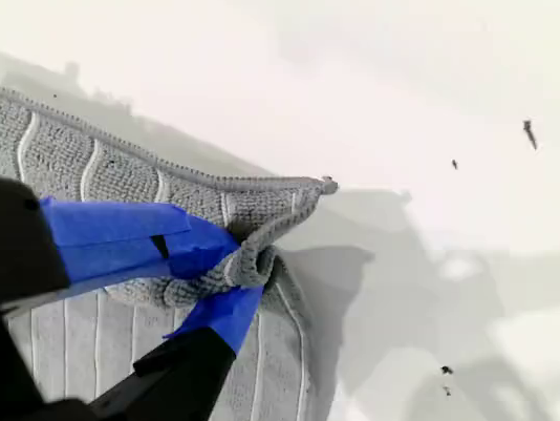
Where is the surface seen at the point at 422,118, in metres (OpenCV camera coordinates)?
(0.047, -0.030, 0.155)

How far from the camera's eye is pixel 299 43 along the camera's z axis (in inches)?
6.61

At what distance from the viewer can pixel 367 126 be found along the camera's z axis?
6.41 inches

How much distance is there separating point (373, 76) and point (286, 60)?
0.107 feet

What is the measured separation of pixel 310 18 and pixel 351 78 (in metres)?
0.025

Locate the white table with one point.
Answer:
[429, 80]

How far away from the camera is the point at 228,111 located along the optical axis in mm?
184

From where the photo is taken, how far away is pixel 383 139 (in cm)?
16.1

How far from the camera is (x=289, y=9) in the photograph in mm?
167

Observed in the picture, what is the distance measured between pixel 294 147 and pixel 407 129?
4.1 cm

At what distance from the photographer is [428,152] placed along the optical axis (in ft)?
0.512

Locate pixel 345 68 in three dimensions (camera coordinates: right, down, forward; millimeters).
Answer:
(23, -49, 163)

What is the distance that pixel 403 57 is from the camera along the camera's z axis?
0.154m

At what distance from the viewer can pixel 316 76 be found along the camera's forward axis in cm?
16.7

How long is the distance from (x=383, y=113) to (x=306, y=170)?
3.4cm
